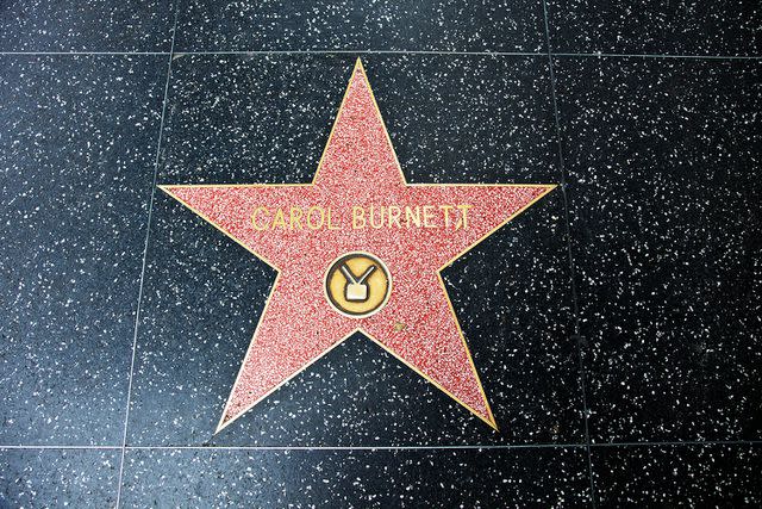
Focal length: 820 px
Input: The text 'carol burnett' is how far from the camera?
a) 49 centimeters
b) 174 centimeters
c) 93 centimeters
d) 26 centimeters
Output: b)
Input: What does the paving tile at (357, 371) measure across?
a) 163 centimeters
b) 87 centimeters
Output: b)
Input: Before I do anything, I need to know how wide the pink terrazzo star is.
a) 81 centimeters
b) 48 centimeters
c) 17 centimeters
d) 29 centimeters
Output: a)
